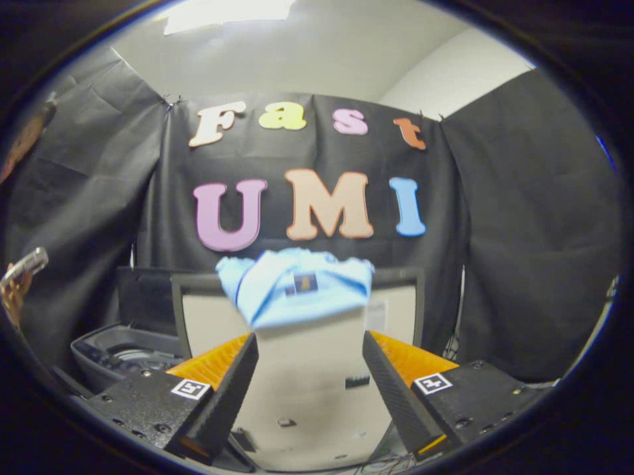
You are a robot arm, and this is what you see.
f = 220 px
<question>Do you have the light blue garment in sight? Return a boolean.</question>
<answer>True</answer>
